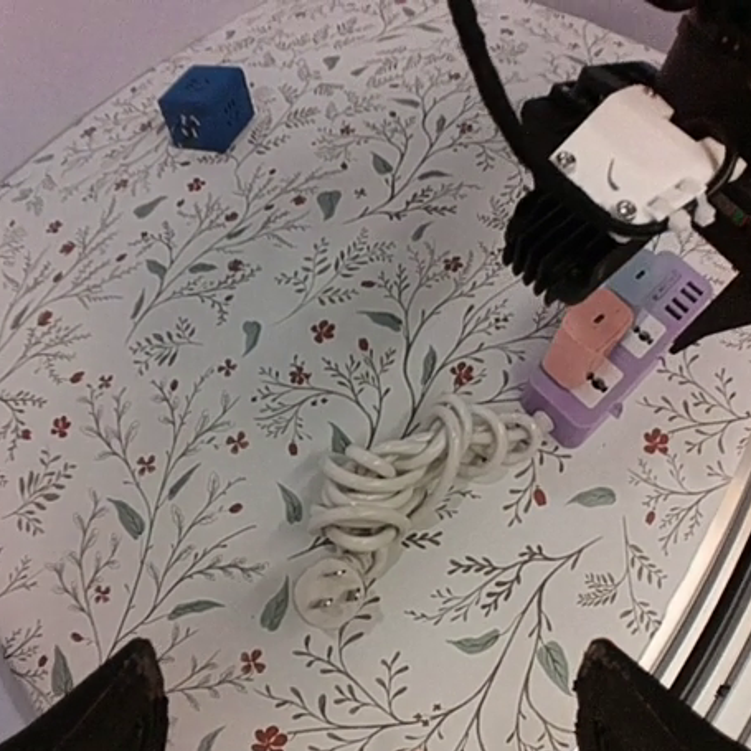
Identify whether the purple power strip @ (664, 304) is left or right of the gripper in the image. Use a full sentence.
To center on the purple power strip @ (664, 304), the arm must translate right.

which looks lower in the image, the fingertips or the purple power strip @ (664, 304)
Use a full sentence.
In the image, the fingertips appear lower than the purple power strip @ (664, 304).

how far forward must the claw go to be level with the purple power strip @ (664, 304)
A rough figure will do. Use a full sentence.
Measured along the approach axis, the fingertips are short of the purple power strip @ (664, 304) by 26 cm.

